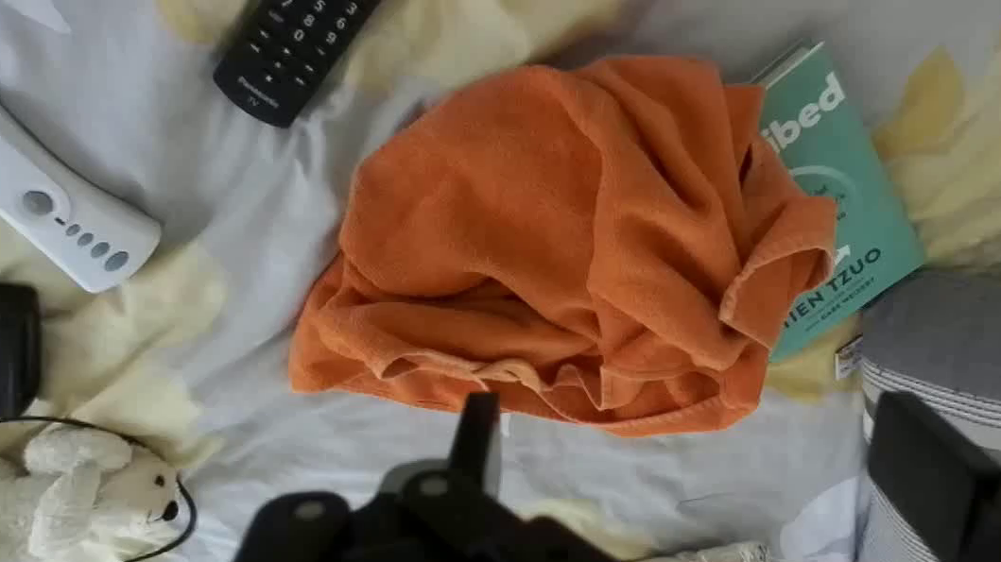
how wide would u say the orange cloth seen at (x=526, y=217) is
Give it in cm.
About 31.3 centimetres.
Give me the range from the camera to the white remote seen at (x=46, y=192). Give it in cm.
41.6 centimetres, roughly.
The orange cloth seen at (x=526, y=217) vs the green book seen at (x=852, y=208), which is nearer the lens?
The orange cloth sits closer.
